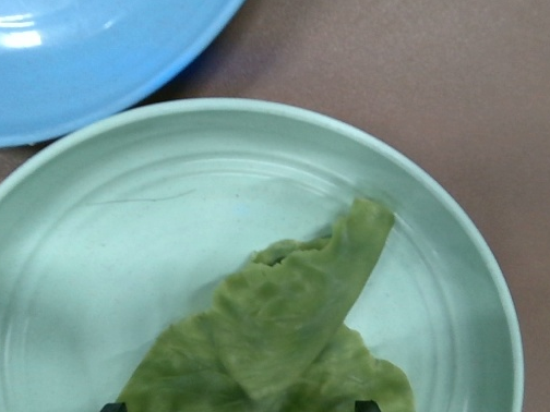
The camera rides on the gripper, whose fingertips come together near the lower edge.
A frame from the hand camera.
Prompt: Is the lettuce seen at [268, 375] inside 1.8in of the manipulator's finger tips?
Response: yes

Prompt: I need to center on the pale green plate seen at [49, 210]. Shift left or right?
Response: left

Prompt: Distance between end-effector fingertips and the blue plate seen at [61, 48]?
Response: About 144mm.

